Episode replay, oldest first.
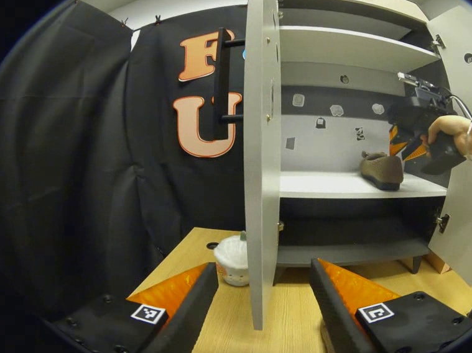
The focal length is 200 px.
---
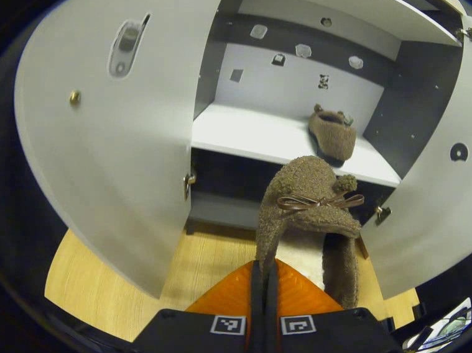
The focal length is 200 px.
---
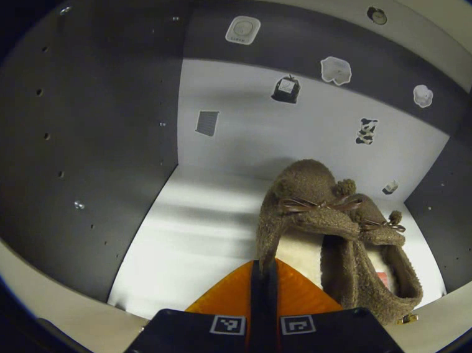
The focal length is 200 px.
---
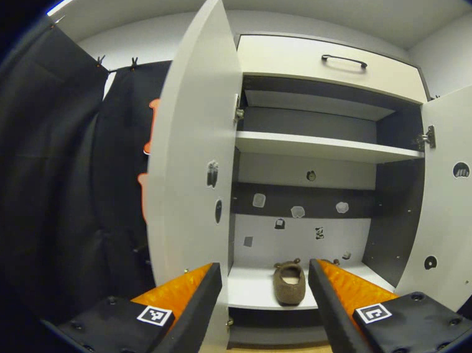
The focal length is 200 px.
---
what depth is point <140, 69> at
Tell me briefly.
32.9 inches or so.
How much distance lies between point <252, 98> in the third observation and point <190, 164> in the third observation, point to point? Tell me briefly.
Around 6.3 inches.
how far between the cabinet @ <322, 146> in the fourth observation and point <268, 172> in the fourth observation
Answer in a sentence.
I'd say 9.2 inches.
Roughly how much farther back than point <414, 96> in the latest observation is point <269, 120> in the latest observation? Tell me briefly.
By about 11.2 inches.
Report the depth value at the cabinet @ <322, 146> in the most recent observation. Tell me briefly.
About 16.3 inches.
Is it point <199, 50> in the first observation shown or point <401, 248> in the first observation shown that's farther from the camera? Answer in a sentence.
The more distant is point <199, 50> in the first observation shown.
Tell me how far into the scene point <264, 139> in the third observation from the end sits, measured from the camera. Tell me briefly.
Looks like 14.3 inches.
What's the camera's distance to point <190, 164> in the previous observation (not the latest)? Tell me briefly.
Roughly 12.8 inches from the viewpoint.
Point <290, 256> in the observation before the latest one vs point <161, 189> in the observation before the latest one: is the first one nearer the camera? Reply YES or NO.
YES.
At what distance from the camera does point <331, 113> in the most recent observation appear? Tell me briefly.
About 23.2 inches from the camera.
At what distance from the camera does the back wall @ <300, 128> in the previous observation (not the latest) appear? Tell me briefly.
10.2 inches from the camera.
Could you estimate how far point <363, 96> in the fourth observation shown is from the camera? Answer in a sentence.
I'd say 16.3 inches.
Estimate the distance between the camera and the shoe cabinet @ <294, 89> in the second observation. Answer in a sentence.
The depth is 18.4 inches.
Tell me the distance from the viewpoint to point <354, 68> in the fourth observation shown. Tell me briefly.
Estimated at 14.4 inches.
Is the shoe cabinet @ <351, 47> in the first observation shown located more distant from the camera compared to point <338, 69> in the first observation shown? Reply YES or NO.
NO.
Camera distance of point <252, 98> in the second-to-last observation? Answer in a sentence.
That's 9.4 inches.
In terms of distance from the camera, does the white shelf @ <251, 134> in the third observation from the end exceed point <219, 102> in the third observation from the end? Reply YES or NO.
NO.
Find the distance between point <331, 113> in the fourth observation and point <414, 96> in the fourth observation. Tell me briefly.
Around 11.7 inches.
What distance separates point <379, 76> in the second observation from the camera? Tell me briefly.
About 15.4 inches.
